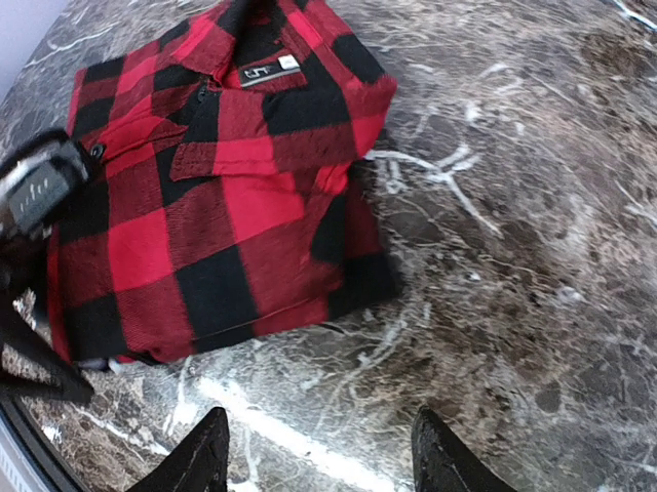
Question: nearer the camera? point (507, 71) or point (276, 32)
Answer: point (507, 71)

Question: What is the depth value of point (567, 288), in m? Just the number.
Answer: 0.15

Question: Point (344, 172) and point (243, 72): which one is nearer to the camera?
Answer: point (344, 172)

